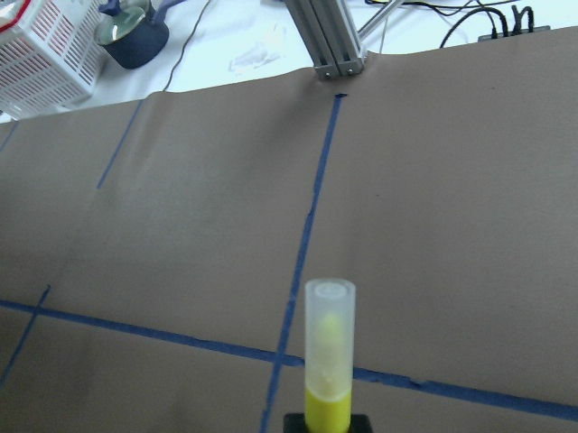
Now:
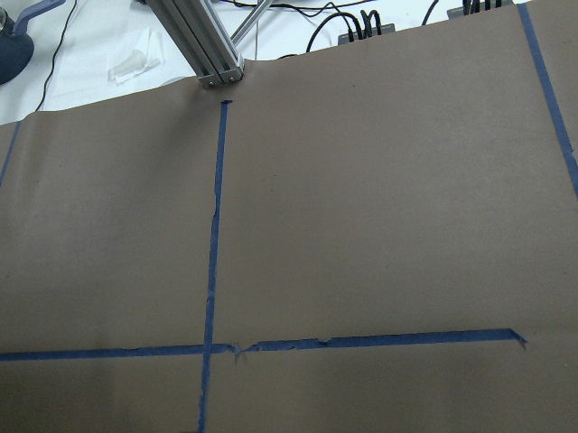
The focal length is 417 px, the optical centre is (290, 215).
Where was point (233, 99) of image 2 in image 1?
[348, 93]
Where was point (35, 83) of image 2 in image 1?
[164, 69]
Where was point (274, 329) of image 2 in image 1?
[356, 353]
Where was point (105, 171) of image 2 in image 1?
[208, 155]
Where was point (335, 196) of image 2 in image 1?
[454, 211]
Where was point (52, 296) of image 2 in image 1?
[139, 270]
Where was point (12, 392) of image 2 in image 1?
[85, 357]
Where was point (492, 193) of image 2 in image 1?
out of view
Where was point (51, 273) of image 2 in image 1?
[142, 247]
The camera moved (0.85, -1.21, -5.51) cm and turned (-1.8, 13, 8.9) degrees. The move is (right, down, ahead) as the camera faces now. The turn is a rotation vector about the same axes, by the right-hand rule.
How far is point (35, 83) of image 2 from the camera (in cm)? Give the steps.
In image 1: (164, 69)
Lens distortion: small
Corrected for the turn = (164, 69) rotated by (1.8, -13, -8.9) degrees = (23, 69)
Parallax in y = 69 − 83 = -14 px
Pixels from centre = 69 − 215 = -146 px
Depth = (focal length × move down − pixels from centre × move ahead) ÷ parallax = (417 × (-1.21) − (-146) × (-5.51)) ÷ (-14) = (-504.57 − 804.46) ÷ (-14) = -1309.03 ÷ (-14) = 93.5 cm
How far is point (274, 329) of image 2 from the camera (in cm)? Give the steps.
In image 1: (356, 353)
Lens distortion: small
Corrected for the turn = (356, 353) rotated by (1.8, -13, -8.9) degrees = (280, 332)
Parallax in x = 280 − 274 = 6 px, too small to triangulate
Depth ≈ 44.6 cm
